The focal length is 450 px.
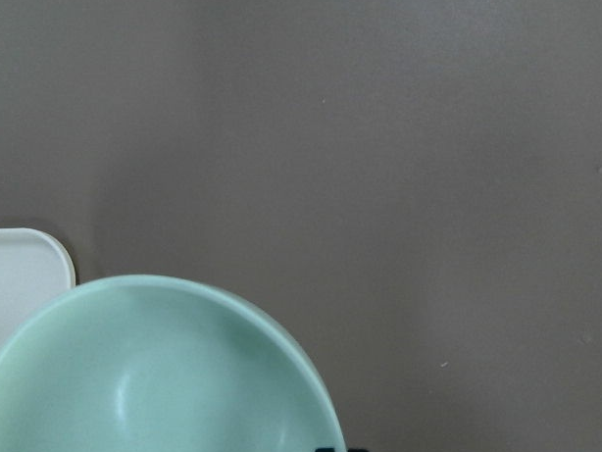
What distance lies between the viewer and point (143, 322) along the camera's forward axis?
198mm

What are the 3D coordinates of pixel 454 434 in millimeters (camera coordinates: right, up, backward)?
(90, -122, -264)

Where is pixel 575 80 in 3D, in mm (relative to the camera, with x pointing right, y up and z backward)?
(152, 80, -250)

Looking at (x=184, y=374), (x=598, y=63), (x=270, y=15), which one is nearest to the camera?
(x=184, y=374)

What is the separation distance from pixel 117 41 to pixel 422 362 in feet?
0.922

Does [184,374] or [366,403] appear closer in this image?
[184,374]

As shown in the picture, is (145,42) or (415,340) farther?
(145,42)

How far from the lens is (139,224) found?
0.299m

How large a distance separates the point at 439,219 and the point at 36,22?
0.299m

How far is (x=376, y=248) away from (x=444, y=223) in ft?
0.139

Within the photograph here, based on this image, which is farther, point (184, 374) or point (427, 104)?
point (427, 104)

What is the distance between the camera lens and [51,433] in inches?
7.36

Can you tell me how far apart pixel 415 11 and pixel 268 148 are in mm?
118

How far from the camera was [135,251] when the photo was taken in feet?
0.982

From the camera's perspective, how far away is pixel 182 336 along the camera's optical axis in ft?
0.660

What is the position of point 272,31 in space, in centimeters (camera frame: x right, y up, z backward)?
(-1.8, 12.0, -28.0)

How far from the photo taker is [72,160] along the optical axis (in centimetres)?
30.7

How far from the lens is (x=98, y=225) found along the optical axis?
0.997 ft

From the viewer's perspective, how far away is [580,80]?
0.817 feet

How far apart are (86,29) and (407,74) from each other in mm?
213

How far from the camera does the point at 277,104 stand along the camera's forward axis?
28.0 cm

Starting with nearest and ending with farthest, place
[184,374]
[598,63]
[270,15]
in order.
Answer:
[184,374] → [598,63] → [270,15]

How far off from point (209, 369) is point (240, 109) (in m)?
0.160
